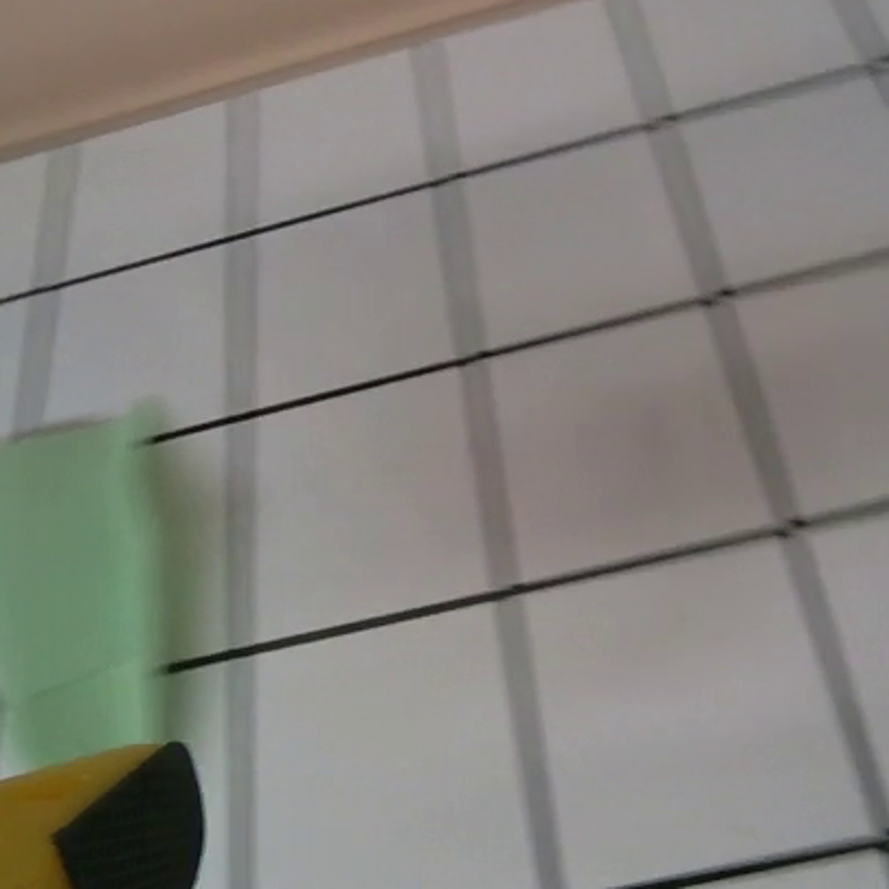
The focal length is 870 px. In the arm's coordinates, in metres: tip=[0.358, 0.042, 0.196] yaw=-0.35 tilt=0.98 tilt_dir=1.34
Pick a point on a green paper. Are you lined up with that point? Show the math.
Green paper: at (31, 530)
Spot straight below the gripper: (690, 886)
Error right in the image: about -0.255 m
Error up in the image: about 0.136 m
Image right, in the arm's axes = (cos(yaw), sin(yaw)) = (cos(-0.35), sin(-0.35)) = (0.939, -0.343)
Image up, in the arm's axes = (-sin(yaw), cos(yaw)) = (0.343, 0.939)
Move = error right * image right + error up * image up = -0.255 * (0.939, -0.343) + 0.136 * (0.343, 0.939) = (-0.193, 0.215) m
New position = tip + move = (0.358, 0.042) + (-0.193, 0.215) = (0.165, 0.257) m
Length of the move = sqrt((-0.193)^2 + 0.215^2) = 0.289 m
Lined up (within 0.02 m)? 0.289 >= 0.02, so no
